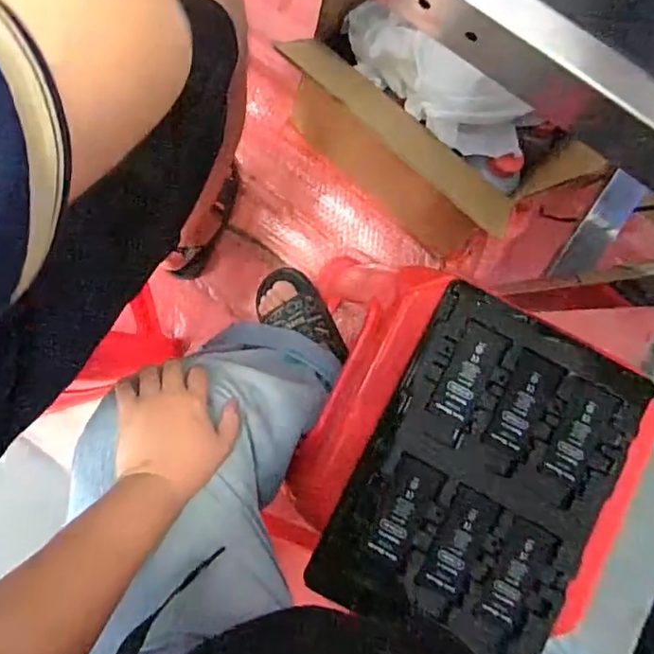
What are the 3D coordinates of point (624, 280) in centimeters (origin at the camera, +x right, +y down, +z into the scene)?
(29.3, -5.0, 56.5)

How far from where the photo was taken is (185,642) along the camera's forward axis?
45.3 centimetres

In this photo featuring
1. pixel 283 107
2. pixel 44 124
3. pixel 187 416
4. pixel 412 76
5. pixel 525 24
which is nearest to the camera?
pixel 44 124

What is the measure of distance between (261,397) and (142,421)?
0.545ft

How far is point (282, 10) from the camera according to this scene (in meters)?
1.050

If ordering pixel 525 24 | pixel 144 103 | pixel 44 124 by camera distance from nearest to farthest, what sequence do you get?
pixel 44 124
pixel 144 103
pixel 525 24

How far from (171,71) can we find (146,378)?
1.044 ft

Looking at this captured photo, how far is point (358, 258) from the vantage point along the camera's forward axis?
105.4cm

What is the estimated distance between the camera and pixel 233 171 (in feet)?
3.311

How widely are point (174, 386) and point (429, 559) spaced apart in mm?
295

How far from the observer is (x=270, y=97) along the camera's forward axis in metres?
0.962

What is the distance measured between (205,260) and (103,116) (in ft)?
2.680

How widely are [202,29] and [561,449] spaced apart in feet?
1.896

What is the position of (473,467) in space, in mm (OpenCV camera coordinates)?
(142, 134, 574)

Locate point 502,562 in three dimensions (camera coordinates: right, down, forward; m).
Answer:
(0.165, 0.222, 0.573)

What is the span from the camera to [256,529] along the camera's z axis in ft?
1.787

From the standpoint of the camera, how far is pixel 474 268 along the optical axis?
0.991 metres

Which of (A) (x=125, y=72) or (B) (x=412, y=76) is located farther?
(B) (x=412, y=76)

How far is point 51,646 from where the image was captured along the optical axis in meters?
0.336

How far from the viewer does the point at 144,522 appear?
420 millimetres

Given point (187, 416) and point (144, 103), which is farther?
point (187, 416)

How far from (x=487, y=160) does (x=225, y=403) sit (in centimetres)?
53.7

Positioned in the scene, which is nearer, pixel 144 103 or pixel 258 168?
pixel 144 103
